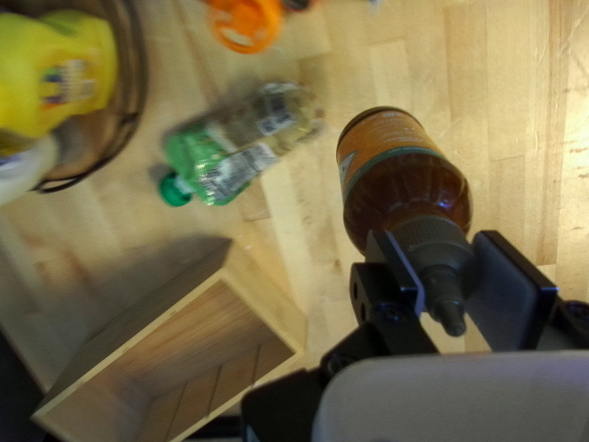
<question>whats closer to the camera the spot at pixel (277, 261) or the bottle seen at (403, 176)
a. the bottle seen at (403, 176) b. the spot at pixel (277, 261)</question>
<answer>a.</answer>
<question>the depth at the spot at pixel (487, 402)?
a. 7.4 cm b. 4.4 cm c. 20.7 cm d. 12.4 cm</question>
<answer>a.</answer>
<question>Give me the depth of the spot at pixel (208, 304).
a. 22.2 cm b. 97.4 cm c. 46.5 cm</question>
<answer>c.</answer>
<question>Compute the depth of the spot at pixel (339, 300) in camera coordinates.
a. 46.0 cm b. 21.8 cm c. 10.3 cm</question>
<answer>a.</answer>
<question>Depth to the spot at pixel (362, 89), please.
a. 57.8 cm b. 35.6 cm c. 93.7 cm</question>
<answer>b.</answer>
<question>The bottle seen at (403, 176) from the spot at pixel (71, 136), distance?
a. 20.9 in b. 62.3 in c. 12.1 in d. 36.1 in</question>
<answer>c.</answer>
